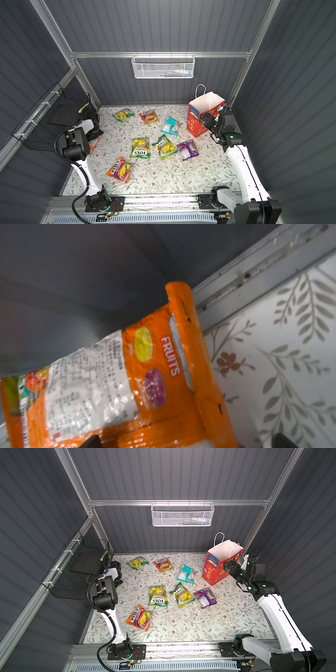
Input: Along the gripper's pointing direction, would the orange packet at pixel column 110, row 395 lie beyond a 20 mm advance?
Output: no
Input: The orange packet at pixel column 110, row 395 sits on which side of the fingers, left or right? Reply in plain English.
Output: The side of the gripper that the orange packet at pixel column 110, row 395 is on is the left.
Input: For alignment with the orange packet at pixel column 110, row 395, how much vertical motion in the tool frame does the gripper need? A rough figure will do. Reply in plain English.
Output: Relative to where the jaws point in the wrist view, the orange packet at pixel column 110, row 395 is 24 mm up.
